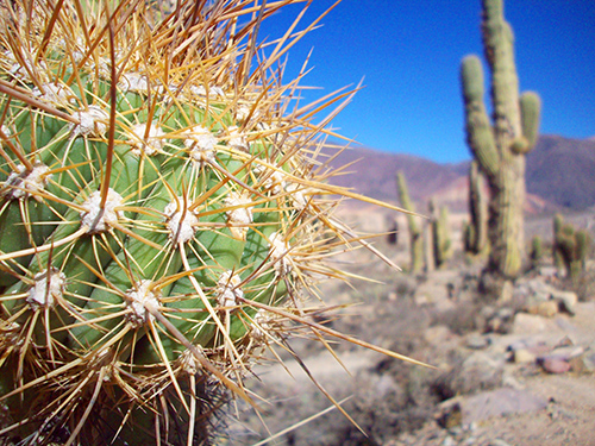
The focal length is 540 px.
The distance between the camera and the rock at <494, 404> comes out to 12.1ft.
Measured along its longest side, the rock at <494, 404> is about 2.3ft.
